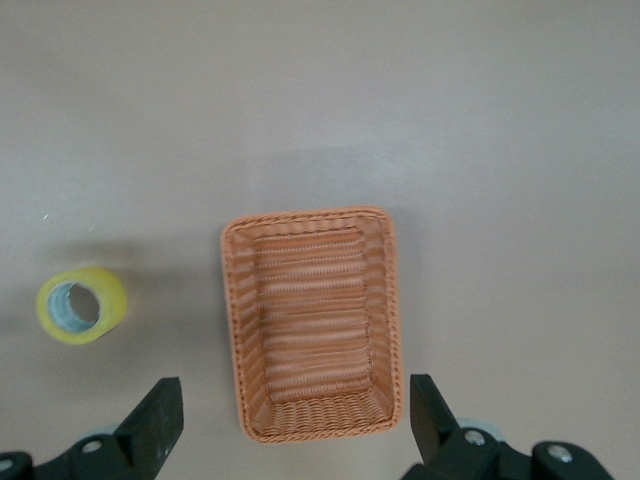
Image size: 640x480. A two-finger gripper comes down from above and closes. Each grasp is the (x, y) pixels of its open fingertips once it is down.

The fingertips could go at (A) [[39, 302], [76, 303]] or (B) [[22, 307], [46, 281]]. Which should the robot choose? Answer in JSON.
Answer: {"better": "A", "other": "finger_hits_object"}

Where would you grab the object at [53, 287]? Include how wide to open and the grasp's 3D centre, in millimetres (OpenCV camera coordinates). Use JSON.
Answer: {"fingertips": [[94, 316], [106, 340]], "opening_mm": 40, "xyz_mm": [-344, 134, 593]}

